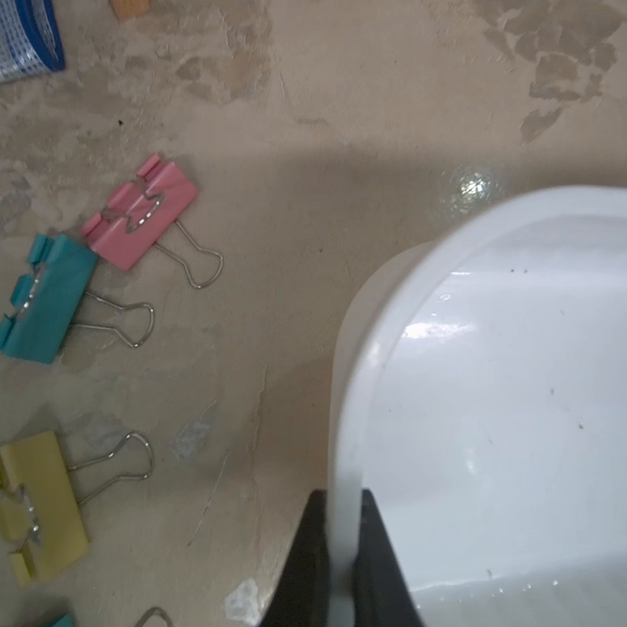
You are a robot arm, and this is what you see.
side offset from the jaws to the storage box near (619, 408) = 12.2 cm to the right
the storage box near (619, 408) forward offset from the jaw tips along the gripper's pointing direction = 5.8 cm
